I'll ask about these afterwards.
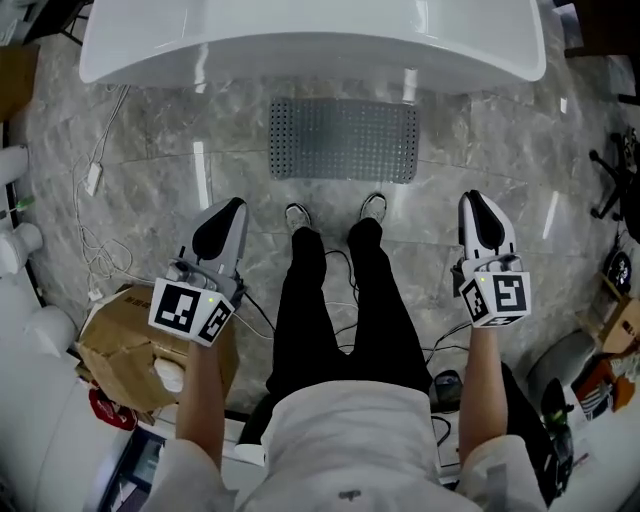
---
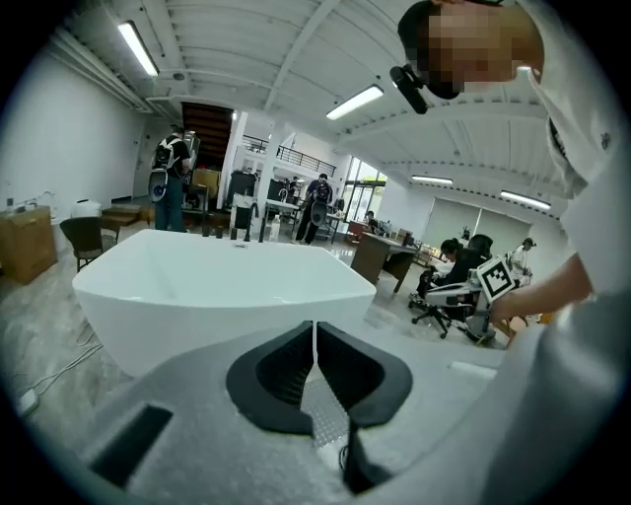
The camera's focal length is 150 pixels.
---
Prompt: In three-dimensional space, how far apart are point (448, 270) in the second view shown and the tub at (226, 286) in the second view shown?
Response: 2.02 m

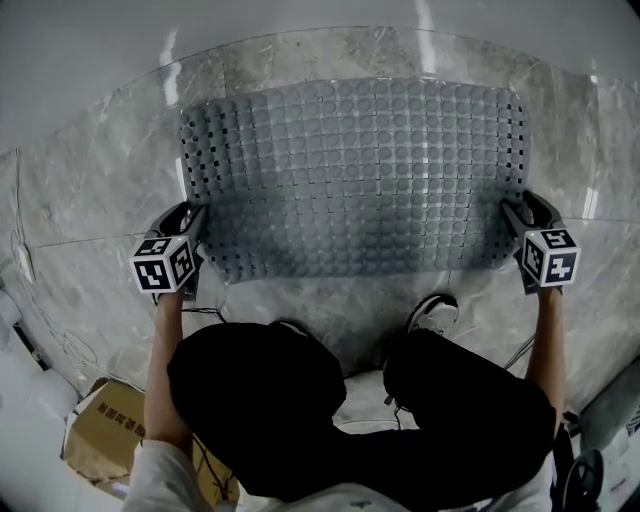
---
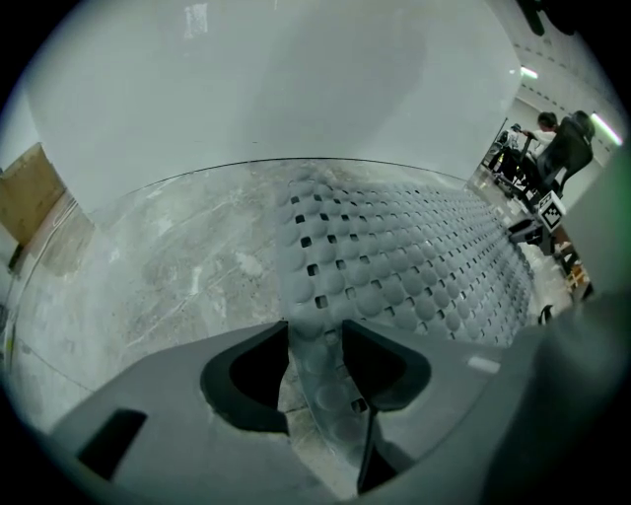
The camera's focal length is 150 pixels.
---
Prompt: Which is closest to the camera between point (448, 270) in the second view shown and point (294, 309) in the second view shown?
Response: Point (294, 309) in the second view shown

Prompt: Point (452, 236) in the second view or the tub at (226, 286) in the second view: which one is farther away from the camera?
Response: Point (452, 236) in the second view

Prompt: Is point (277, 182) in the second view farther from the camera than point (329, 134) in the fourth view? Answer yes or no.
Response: Yes

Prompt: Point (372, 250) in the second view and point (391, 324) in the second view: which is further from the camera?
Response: Point (372, 250) in the second view

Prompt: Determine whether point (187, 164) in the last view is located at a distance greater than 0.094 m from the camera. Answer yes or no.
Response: Yes

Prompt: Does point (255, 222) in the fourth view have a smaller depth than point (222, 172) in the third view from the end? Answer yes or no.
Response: Yes

